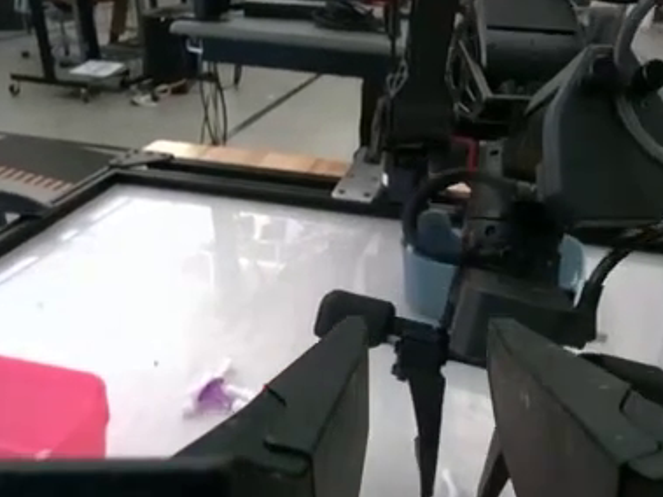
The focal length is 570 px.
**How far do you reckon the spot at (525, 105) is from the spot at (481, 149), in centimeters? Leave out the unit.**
4.4

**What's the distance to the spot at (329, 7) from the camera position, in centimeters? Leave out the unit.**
104.7

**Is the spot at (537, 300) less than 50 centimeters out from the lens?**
Yes

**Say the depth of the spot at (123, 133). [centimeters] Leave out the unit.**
345.3

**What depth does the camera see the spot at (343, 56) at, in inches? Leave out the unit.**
37.3

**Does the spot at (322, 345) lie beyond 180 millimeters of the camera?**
No

